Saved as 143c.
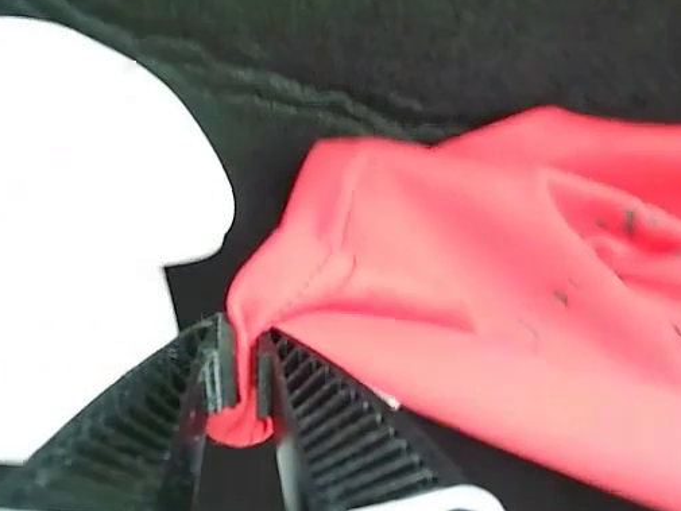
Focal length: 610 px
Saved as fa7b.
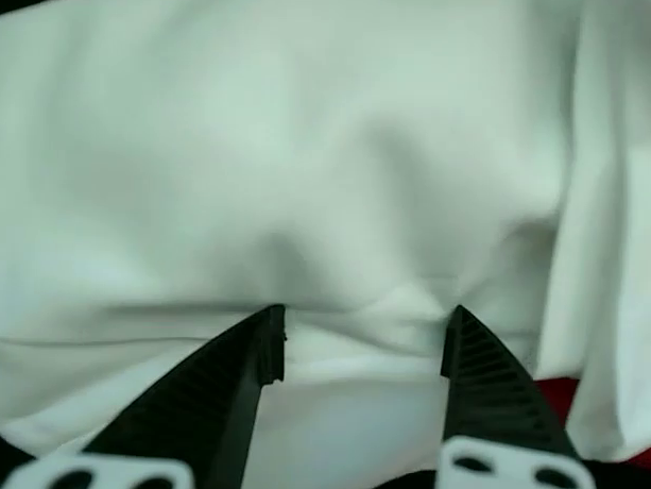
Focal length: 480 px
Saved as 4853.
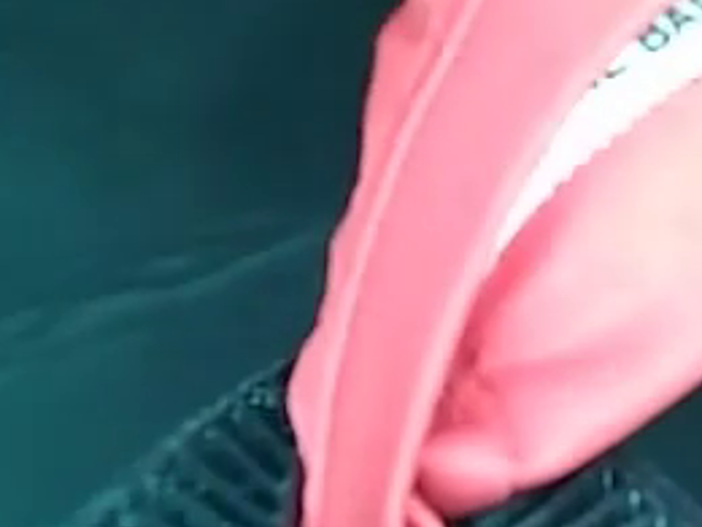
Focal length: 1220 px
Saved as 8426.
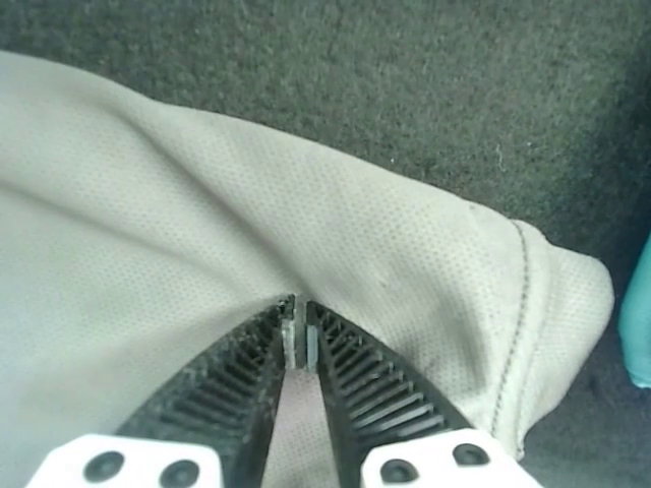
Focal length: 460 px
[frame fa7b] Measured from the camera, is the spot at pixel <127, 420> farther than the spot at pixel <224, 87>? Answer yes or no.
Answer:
No
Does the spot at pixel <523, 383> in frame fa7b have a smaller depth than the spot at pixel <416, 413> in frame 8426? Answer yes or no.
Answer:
No
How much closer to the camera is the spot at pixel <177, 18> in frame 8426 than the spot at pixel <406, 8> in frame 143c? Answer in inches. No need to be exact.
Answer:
3 inches
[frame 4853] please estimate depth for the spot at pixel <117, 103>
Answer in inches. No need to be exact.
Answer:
10 inches
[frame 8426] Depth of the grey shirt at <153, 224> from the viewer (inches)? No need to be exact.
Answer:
5 inches
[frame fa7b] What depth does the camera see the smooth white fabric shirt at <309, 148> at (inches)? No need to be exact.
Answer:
5 inches
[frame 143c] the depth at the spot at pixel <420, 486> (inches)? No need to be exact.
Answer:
3 inches
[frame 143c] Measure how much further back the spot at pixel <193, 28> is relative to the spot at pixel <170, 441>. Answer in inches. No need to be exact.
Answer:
5 inches
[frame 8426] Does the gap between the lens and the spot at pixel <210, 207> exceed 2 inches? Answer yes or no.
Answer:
Yes
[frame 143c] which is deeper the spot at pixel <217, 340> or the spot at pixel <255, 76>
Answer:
The spot at pixel <255, 76>
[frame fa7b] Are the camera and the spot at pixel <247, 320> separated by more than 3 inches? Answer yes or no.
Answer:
Yes
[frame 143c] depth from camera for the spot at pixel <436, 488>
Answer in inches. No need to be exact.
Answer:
3 inches
